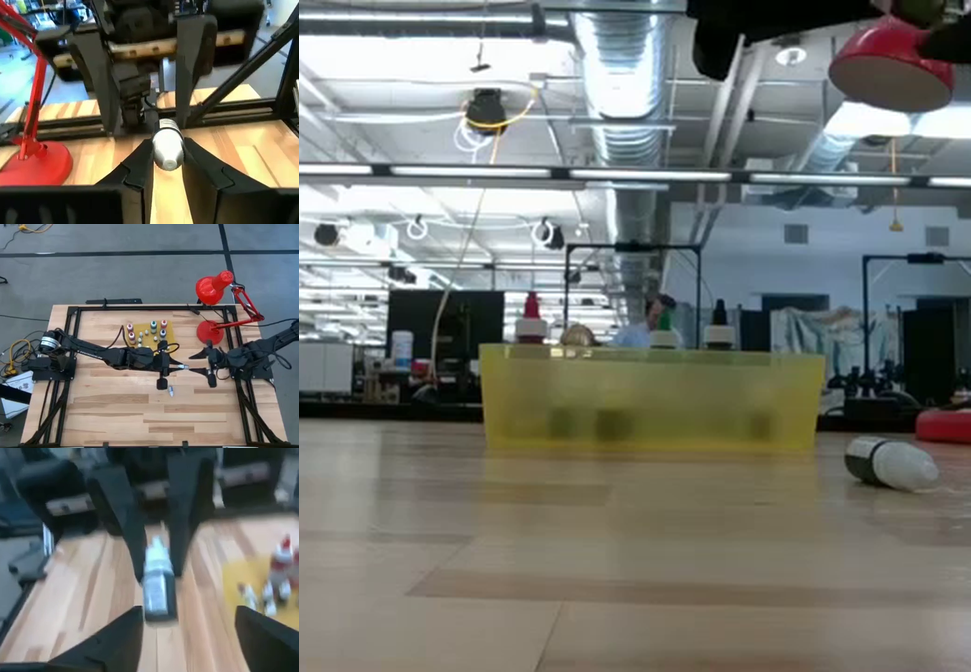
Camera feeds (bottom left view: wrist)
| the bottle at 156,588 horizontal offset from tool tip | left: 1.7 centimetres |
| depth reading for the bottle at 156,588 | 11.5 centimetres |
